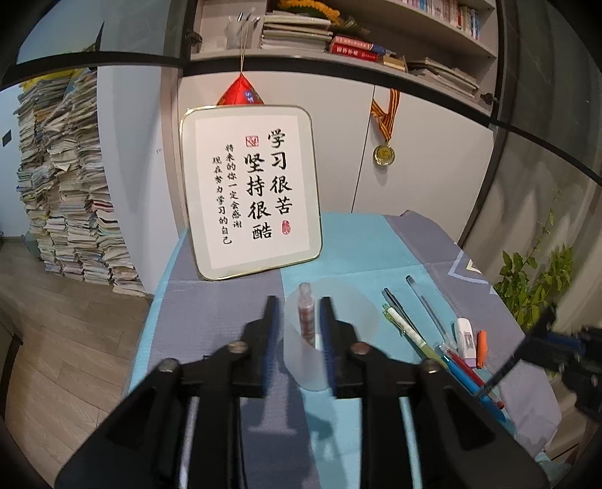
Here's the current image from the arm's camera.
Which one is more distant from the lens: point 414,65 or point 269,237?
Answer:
Point 414,65
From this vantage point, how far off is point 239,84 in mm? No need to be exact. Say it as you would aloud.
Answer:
Four hundred twenty-nine millimetres
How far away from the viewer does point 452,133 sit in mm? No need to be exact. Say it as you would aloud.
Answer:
Five hundred sixty-nine millimetres
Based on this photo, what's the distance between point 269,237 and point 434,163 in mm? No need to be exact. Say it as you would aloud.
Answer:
Six hundred twenty-five millimetres
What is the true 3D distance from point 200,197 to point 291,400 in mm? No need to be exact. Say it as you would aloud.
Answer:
Two hundred sixty-four millimetres
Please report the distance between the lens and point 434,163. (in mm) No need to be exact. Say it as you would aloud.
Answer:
Six hundred thirty-five millimetres
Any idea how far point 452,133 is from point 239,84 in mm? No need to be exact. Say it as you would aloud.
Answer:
Six hundred fifty-two millimetres
